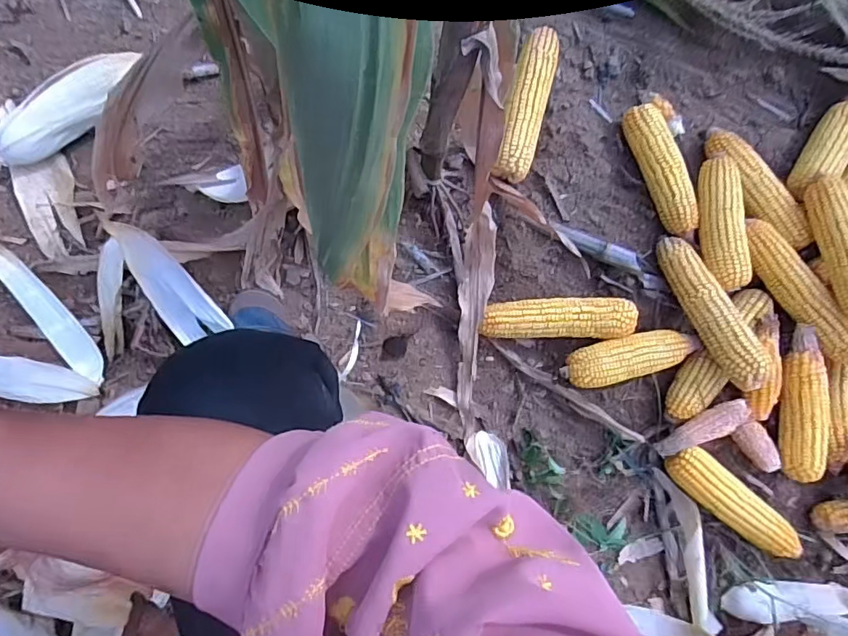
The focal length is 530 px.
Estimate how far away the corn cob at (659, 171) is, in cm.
75.8
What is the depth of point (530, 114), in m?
0.715
